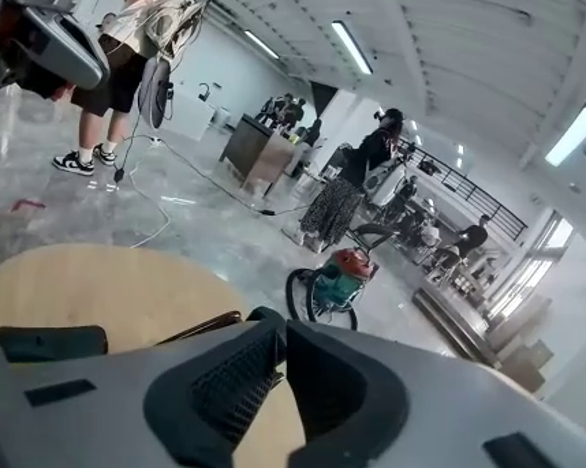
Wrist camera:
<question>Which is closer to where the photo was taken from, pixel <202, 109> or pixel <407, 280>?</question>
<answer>Pixel <202, 109></answer>
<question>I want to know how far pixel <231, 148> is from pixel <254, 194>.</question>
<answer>~0.8 m</answer>
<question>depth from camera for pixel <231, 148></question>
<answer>~2.5 m</answer>
